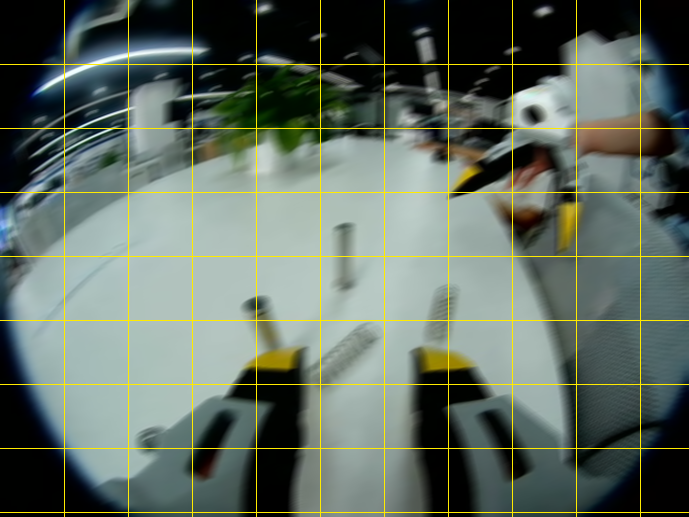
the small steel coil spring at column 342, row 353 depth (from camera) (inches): 6
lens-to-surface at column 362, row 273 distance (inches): 9
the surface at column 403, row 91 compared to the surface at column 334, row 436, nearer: surface at column 334, row 436
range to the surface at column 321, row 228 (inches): 11
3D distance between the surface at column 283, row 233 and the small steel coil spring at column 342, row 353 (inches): 7
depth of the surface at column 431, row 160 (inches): 35
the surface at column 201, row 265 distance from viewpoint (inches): 8
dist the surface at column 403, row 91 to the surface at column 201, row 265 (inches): 249
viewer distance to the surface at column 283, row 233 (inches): 11
